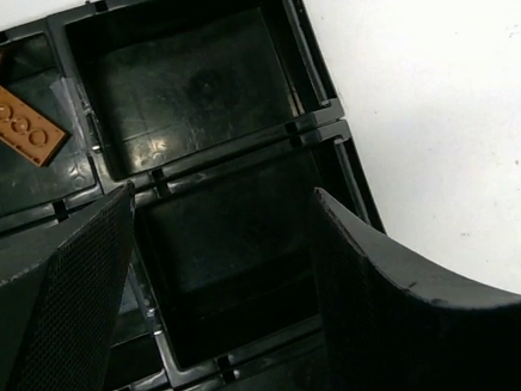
Distance the end effector must still advance to draw level with the flat brown brick? Roughly 0.148 m.
